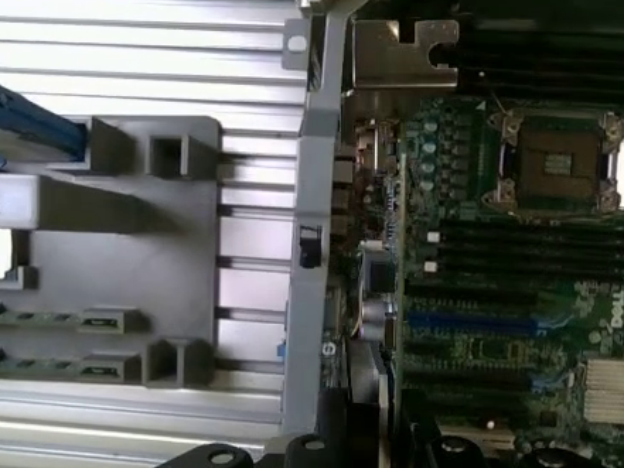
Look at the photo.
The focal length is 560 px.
How far would I have to move to get from the spot at pixel (541, 150) to the spot at pixel (156, 215) in a straight line? In centimetres, please.
=> 28.6
Depth reading at the spot at pixel (156, 215)? In centimetres, please.
=> 43.0
Tell me if the spot at pixel (507, 170) is nearer to the camera than 20 cm.
=> No.
